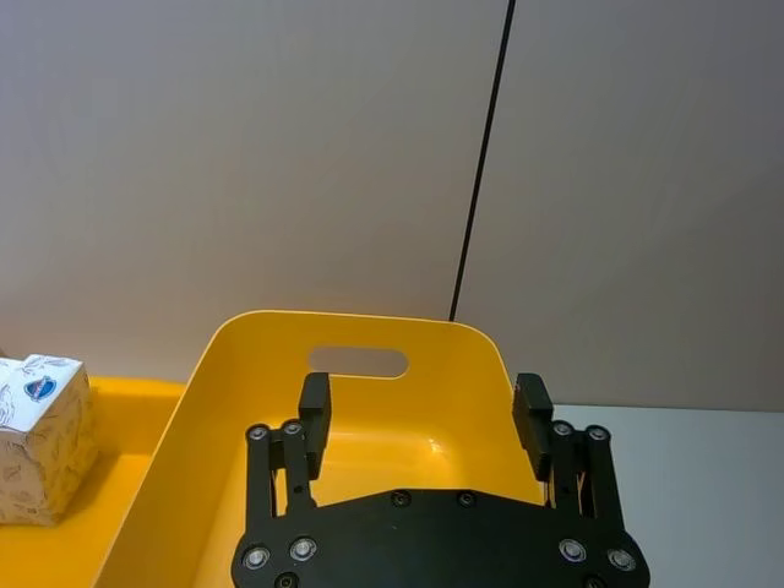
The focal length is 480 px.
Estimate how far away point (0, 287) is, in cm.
37.7
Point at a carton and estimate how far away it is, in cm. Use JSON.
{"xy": [47, 437], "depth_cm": 28.9}
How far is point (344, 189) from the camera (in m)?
0.34
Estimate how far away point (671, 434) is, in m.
0.45
